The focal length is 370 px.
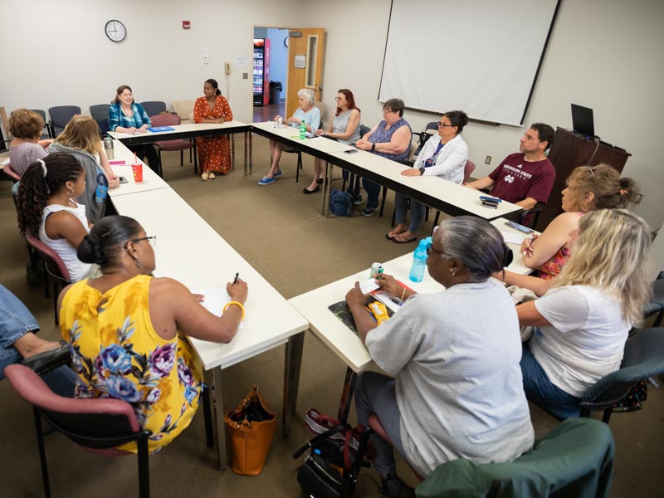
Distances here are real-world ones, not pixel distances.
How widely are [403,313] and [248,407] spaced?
947 mm

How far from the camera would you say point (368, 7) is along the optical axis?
21.9ft

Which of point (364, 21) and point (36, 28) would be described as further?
point (364, 21)

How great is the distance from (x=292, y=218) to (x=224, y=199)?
3.26 feet

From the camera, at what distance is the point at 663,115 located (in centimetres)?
402

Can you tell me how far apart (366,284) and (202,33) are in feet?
22.8

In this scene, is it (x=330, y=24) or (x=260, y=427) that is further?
(x=330, y=24)

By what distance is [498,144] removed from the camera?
543cm

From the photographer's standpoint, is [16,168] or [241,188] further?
[241,188]

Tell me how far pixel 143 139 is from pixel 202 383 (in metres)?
3.69

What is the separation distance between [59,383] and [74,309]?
622 mm

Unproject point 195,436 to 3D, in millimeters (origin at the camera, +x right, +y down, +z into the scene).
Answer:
(-668, 919, 1817)

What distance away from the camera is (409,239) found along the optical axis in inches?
155

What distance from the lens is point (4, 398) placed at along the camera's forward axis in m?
1.93

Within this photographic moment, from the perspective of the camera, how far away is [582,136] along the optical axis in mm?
3779

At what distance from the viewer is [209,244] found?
6.82 ft

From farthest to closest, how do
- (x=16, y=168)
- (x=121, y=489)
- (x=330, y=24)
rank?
(x=330, y=24) → (x=16, y=168) → (x=121, y=489)

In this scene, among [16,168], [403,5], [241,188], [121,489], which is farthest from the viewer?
[403,5]

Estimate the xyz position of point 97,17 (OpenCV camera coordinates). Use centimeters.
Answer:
(-365, -360, 579)

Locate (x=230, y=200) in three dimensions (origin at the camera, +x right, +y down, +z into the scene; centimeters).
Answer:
(-126, -60, 461)

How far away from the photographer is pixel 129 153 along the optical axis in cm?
371

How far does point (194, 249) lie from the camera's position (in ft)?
6.61

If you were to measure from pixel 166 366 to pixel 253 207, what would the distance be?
3406 millimetres
